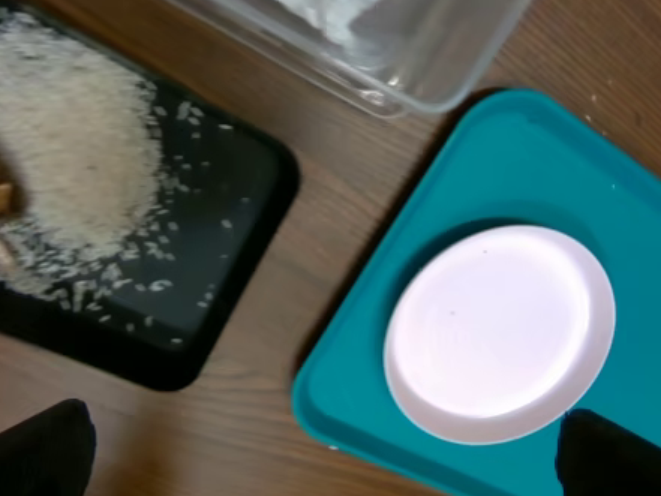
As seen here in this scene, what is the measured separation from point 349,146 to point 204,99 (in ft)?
0.325

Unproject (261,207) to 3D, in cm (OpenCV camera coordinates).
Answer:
(-4.7, -2.7, 33.3)

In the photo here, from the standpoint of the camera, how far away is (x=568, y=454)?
9.2 cm

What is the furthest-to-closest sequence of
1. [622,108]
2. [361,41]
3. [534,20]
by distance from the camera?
[622,108], [534,20], [361,41]

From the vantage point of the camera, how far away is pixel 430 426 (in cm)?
39.0

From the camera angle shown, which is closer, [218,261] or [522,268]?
[218,261]

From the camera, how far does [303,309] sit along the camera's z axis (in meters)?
0.363

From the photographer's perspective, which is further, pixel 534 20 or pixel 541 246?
pixel 541 246

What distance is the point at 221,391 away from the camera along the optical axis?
37.2 centimetres

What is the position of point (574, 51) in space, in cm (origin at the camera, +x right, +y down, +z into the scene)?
(16.9, -13.6, 33.7)

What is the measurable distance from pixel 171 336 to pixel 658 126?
39.3 cm

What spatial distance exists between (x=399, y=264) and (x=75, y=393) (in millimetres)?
257

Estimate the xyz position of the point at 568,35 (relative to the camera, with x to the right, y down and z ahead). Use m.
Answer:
(0.163, -0.145, 0.333)

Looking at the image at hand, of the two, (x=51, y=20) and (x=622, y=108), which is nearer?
(x=51, y=20)

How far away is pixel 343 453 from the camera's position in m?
0.407

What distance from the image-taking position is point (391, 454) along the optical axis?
1.332 feet

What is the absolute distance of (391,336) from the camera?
14.36 inches

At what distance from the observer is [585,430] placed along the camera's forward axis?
0.284 ft

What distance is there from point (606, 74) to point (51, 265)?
0.406m

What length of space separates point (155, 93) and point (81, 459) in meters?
0.259

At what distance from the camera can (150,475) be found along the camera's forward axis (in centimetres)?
38.5

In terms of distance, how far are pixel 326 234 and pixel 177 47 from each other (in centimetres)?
15.3

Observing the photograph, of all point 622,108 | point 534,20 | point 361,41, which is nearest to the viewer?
point 361,41
